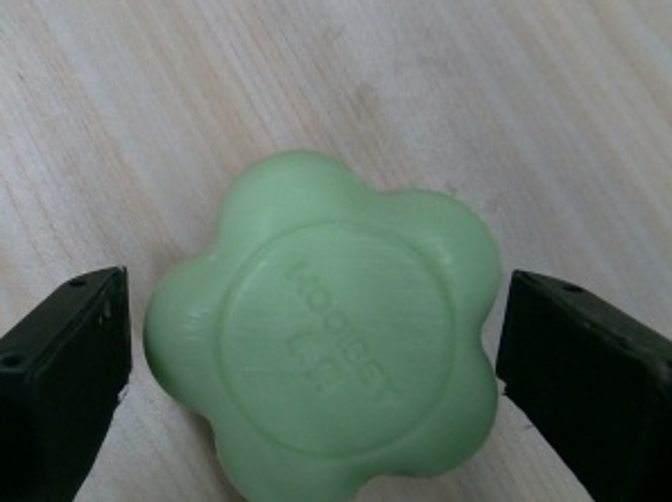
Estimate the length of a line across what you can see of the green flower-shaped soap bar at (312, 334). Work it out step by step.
Physical size ≈ 5.7 cm
Opposite edges: (145, 334), (480, 334)
Size in the image = 480 - 145 = 335 px
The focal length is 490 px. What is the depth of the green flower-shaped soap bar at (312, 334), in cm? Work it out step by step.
Depth = focal length * physical size / size in the image = 490 * 5.7 / 335 = 8.3 cm
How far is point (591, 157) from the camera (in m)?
0.115
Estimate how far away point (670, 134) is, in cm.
11.5
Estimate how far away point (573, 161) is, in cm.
11.5
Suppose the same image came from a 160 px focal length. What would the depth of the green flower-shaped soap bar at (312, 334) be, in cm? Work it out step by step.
Depth = focal length * physical size / size in the image = 160 * 5.7 / 335 = 2.7 cm
